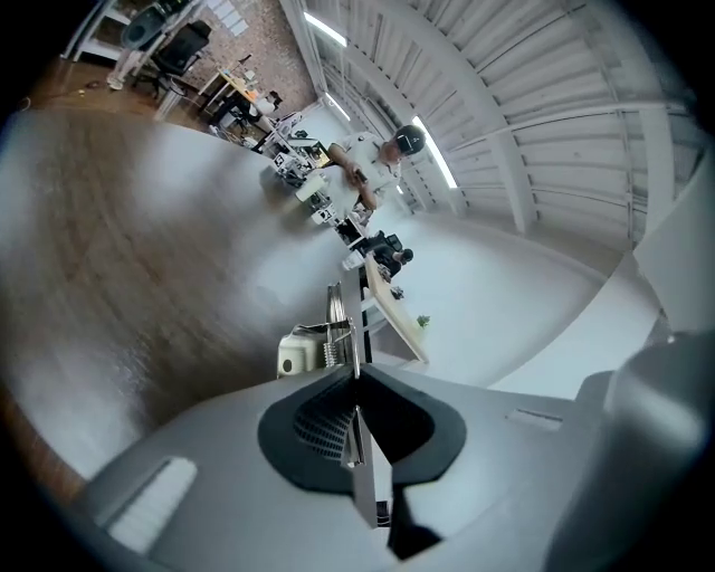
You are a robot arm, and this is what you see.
Q1. How far back from the lens is the spot at pixel 446,142?
A1. The depth is 2.32m.

Q2. Which of the spot at pixel 299,245 and the spot at pixel 370,267 is at the greater distance from the camera?
A2. Looks like the spot at pixel 370,267.

Q3. Distance from the spot at pixel 446,142 to the spot at pixel 210,194?
A3. My estimate is 3.66m.

Q4. For the log: distance between the spot at pixel 486,237 and the spot at pixel 370,267?
A4. Roughly 2.23m.

Q5. The spot at pixel 486,237 — depth?
A5. Its depth is about 2.36m.

Q6. which is deeper the spot at pixel 210,194 or the spot at pixel 213,361
A6. My answer is the spot at pixel 210,194.

Q7. How far is the spot at pixel 454,225 from where the picture was taken?
A7. Roughly 3.37m from the viewpoint.

